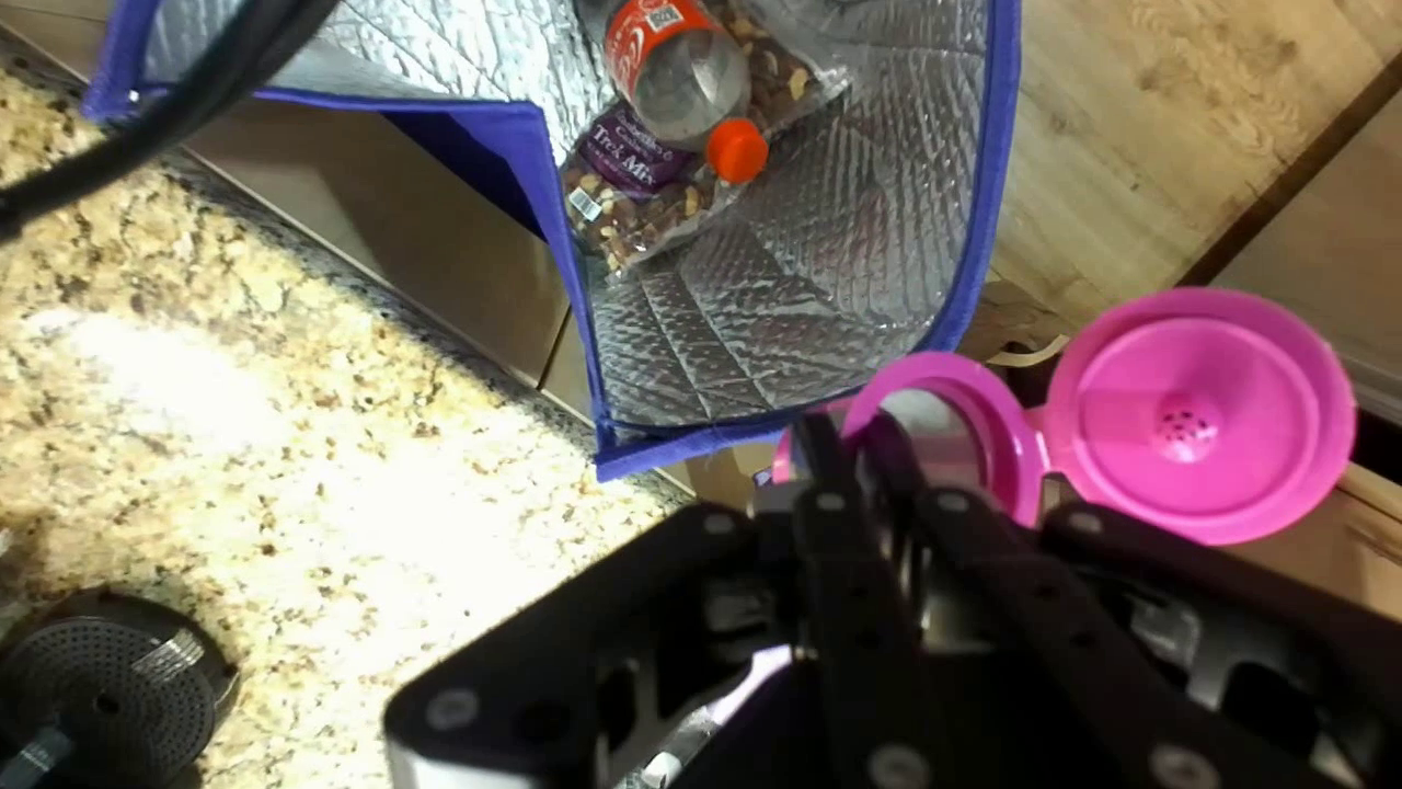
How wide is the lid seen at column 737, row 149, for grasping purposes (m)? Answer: Approximately 0.033 meters.
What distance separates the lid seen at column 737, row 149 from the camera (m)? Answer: Its depth is about 0.427 meters.
